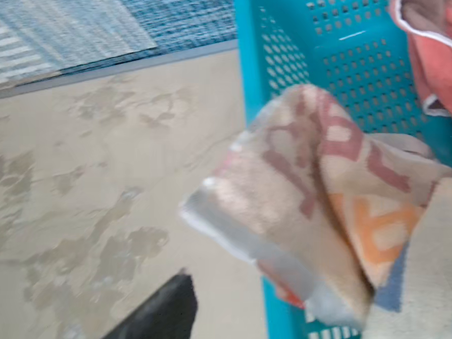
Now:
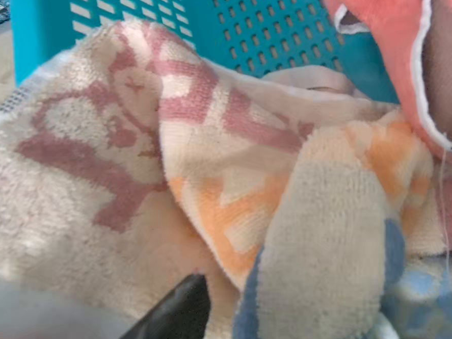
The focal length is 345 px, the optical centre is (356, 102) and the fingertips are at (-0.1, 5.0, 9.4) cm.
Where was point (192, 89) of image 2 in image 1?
[351, 138]
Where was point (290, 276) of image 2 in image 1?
[428, 264]
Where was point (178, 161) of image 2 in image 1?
[340, 183]
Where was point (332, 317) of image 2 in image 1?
out of view
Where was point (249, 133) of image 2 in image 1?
[381, 174]
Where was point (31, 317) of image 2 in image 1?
[274, 258]
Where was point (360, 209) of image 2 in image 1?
out of view
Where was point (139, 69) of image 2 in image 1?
[304, 117]
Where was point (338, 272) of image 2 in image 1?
out of view
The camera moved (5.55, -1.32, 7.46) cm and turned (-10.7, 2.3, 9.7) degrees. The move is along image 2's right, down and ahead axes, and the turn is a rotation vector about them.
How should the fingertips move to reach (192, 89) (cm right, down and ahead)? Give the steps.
In image 1: (351, 138)
Lens distortion: small
With the camera's turn undone = (351, 138) rotated by (10.7, -2.3, -9.7) degrees = (338, 75)
Disparity in x = 338 - 192 = 146 px
Pixels from centre = 338 - 356 = -18 px
Depth = (focal length × move right - pixels from centre × move ahead) / disparity = (345 × 5.55 - (-18) × 7.46) / 146 = (1914.75 - (-134.28)) / 146 = 2049.03 / 146 = 14.0 cm
Right of the camera = (x - centre x) × depth / focal length = (192 - 356) × 14.0 / 345 = -6.7 cm
Down from the camera = (y - centre y) × depth / focal length = (89 - 102) × 14.0 / 345 = -0.5 cm
Offset = (right, down, depth) - fingertips = (-6.7, -0.5, 14.0) - (-0.1, 5.0, 9.4) = (-6.6, -5.5, 4.6) cm
Between the fingers? no
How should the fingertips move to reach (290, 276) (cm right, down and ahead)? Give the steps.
In image 1: (428, 264)
Lens distortion: small
With the camera's turn undone = (428, 264) rotated by (10.7, -2.3, -9.7) degrees = (429, 178)
Disparity in x = 429 - 290 = 139 px
Pixels from centre = 429 - 356 = 73 px
Depth = (focal length × move right - pixels from centre × move ahead) / disparity = (345 × 5.55 - 73 × 7.46) / 139 = (1914.75 - 544.58) / 139 = 1370.17 / 139 = 9.9 cm
Right of the camera ≈ -1.9 cm
Down from the camera ≈ 4.7 cm
Offset = (right, down, depth) - fingertips = (-1.9, 4.7, 9.9) - (-0.1, 5.0, 9.4) = (-1.8, -0.3, 0.5) cm
Between the fingers? maybe
